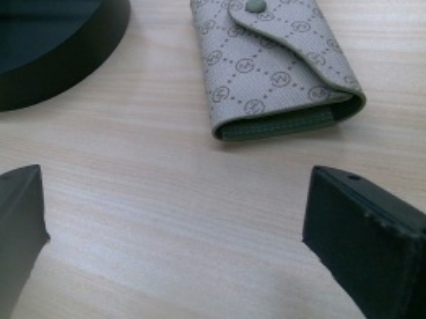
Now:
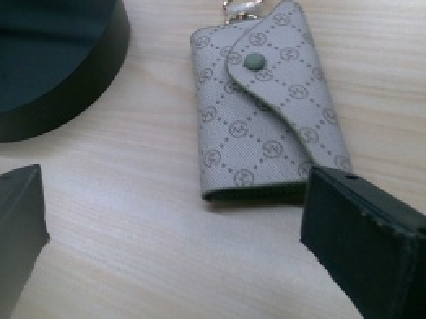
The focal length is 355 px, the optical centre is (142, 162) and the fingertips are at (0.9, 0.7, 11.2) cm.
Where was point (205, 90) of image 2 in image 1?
[209, 38]
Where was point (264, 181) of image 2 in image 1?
[275, 108]
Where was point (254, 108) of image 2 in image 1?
[258, 46]
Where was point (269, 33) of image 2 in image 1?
out of view
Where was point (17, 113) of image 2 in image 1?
[16, 73]
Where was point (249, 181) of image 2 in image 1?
[260, 109]
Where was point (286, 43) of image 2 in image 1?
out of view
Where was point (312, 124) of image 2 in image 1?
[318, 51]
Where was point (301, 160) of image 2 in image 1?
[310, 85]
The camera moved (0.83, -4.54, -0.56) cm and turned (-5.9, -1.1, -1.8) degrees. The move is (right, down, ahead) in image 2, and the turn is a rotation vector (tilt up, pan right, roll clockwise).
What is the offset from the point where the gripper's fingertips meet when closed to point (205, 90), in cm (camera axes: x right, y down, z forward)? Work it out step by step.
In image 1: (209, 38)
Lens distortion: small
With the camera's turn undone = (209, 38) rotated by (5.9, 1.1, 1.8) degrees = (224, -3)
Disparity in y = -3 - 90 = -93 px
Pixels from centre = -3 - 162 = -165 px
Depth = (focal length * move down - pixels from centre * move ahead) / disparity = (355 * (-4.54) - (-165) * (-0.56)) / (-93) = (-1611.7 - 92.4) / (-93) = -1704.1 / (-93) = 18.3 cm
Right of the camera = (x - centre x) * depth / focal length = (205 - 142) * 18.3 / 355 = 3.2 cm
Down from the camera = (y - centre y) * depth / focal length = (90 - 162) * 18.3 / 355 = -3.7 cm
From the fingertips = (right, down, depth) - fingertips = (3.2, -3.7, 18.3) - (0.9, 0.7, 11.2) = (2.3, -4.4, 7.1) cm
If I closed now, would that point be between the fingertips? no
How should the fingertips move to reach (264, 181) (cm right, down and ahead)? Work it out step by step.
In image 1: (275, 108)
Lens distortion: small
With the camera's turn undone = (275, 108) rotated by (5.9, 1.1, 1.8) degrees = (288, 74)
Disparity in y = 74 - 181 = -107 px
Pixels from centre = 74 - 162 = -88 px
Depth = (focal length * move down - pixels from centre * move ahead) / disparity = (355 * (-4.54) - (-88) * (-0.56)) / (-107) = (-1611.7 - 49.28) / (-107) = -1660.98 / (-107) = 15.5 cm
Right of the camera = (x - centre x) * depth / focal length = (264 - 142) * 15.5 / 355 = 5.3 cm
Down from the camera = (y - centre y) * depth / focal length = (181 - 162) * 15.5 / 355 = 0.8 cm
From the fingertips = (right, down, depth) - fingertips = (5.3, 0.8, 15.5) - (0.9, 0.7, 11.2) = (4.4, 0.1, 4.3) cm
If I closed now, would that point be between the fingertips? no
